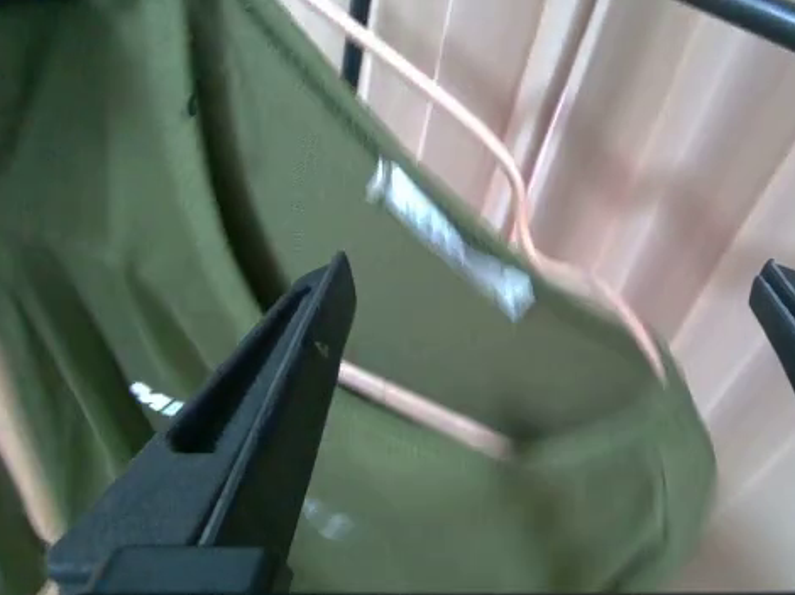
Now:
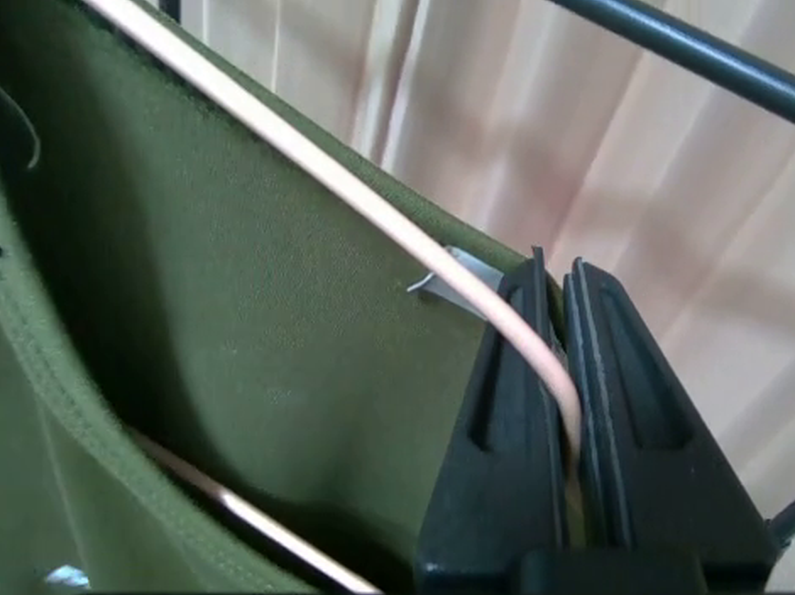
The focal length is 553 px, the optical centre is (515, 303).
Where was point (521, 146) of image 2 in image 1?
[675, 187]
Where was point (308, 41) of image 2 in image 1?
[464, 81]
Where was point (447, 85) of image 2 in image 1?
[601, 124]
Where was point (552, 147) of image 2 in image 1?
[709, 190]
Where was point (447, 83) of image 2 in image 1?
[601, 122]
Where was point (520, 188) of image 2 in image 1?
[668, 231]
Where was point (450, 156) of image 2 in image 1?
[596, 195]
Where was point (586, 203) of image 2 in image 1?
[742, 250]
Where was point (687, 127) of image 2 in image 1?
out of view
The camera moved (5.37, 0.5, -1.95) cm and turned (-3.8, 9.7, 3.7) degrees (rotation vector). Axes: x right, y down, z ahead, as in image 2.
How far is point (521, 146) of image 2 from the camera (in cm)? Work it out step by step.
Same point in image 1: (675, 187)
Lens distortion: small
Without the rotation = (675, 187) rotated by (3.8, -9.7, -3.7) degrees = (570, 146)
Parallax in x = 570 - 521 = 49 px
Pixels from centre = 570 - 515 = 55 px
Depth = (focal length · move right - pixels from centre · move ahead) / parallax = (553 · 5.37 - 55 · (-1.95)) / 49 = (2969.61 - (-107.25)) / 49 = 3076.86 / 49 = 62.8 cm
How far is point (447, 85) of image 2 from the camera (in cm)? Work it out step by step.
Same point in image 1: (601, 124)
Lens distortion: small
Without the rotation = (601, 124) rotated by (3.8, -9.7, -3.7) degrees = (495, 82)
Parallax in x = 495 - 447 = 48 px
Pixels from centre = 495 - 515 = -20 px
Depth = (focal length · move right - pixels from centre · move ahead) / parallax = (553 · 5.37 - (-20) · (-1.95)) / 48 = (2969.61 - 39) / 48 = 2930.61 / 48 = 61.1 cm
